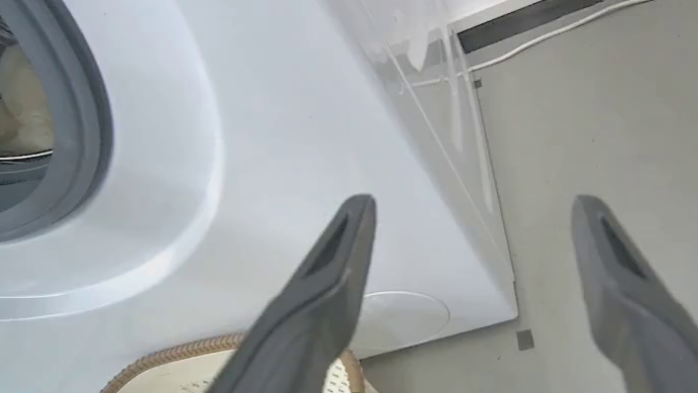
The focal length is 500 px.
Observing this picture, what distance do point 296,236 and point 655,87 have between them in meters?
0.527

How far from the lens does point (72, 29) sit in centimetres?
30.4

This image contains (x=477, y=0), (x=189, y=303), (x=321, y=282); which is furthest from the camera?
(x=477, y=0)

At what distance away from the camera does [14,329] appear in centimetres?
50.6

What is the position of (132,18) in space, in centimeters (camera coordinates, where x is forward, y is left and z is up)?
(28.8, 11.3, 9.5)

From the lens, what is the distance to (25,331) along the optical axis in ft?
1.668

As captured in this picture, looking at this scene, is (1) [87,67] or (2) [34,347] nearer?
(1) [87,67]

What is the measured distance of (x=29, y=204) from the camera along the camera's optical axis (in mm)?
409

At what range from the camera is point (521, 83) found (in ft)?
2.435

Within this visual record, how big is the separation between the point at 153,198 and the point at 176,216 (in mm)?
21

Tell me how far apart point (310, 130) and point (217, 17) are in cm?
8.0

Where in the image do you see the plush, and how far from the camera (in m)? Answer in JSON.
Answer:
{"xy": [13, 99], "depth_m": 0.527}

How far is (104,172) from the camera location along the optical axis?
1.259 feet

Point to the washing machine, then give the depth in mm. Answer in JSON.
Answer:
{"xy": [239, 84], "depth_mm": 288}

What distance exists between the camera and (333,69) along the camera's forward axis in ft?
0.906

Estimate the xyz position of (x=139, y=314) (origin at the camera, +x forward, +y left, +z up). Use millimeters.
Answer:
(478, 178, -102)

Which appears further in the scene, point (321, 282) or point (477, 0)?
point (477, 0)

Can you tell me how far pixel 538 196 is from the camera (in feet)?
1.950

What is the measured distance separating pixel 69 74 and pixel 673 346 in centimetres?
33.7
